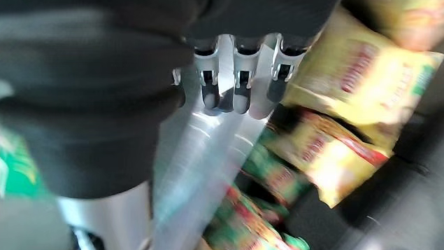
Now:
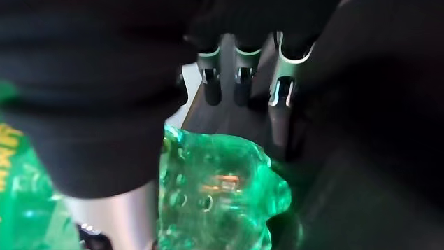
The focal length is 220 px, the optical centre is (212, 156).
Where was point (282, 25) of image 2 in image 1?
on the gripper
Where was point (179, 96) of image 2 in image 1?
on the gripper
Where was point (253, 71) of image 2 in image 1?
on the gripper
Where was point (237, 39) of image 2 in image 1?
on the gripper
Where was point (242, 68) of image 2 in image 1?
on the gripper
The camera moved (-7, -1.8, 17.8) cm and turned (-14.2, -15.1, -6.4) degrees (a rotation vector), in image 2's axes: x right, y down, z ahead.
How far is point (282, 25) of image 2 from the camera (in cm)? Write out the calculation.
Match in image 1: it moves with the camera, so can't triangulate
Depth by eye ≈ 6.7 cm
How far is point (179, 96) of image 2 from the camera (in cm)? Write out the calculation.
Match in image 1: it moves with the camera, so can't triangulate
Depth by eye ≈ 6.3 cm
